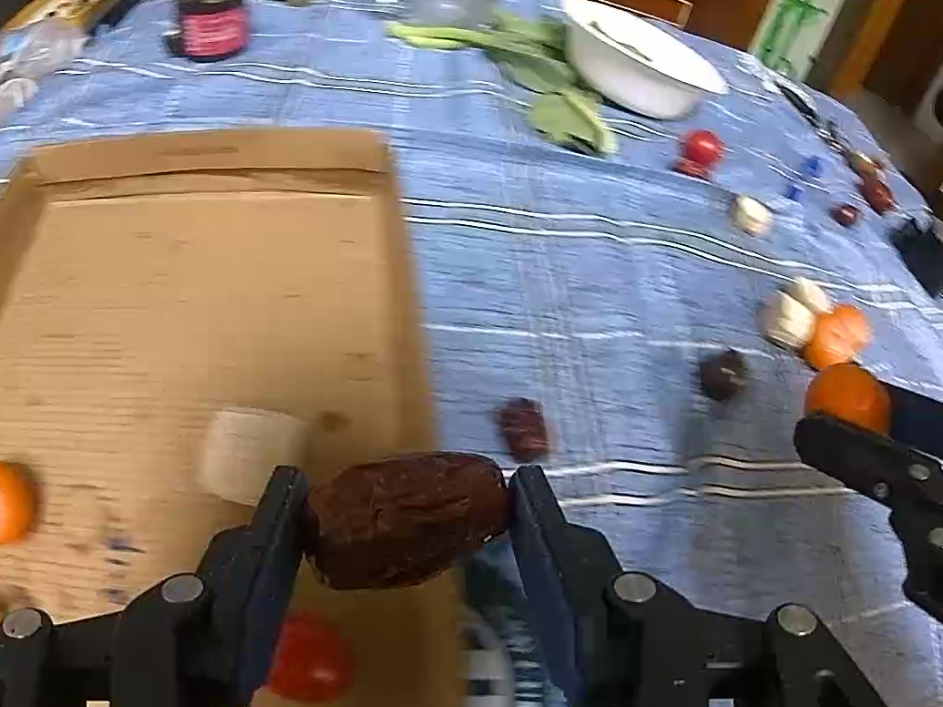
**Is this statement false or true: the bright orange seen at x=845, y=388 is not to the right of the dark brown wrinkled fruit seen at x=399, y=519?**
False.

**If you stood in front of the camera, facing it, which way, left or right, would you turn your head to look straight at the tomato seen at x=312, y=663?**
Right.

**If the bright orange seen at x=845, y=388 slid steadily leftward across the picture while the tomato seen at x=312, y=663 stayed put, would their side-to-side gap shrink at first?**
Yes.

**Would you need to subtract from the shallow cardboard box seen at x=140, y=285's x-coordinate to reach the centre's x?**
No.

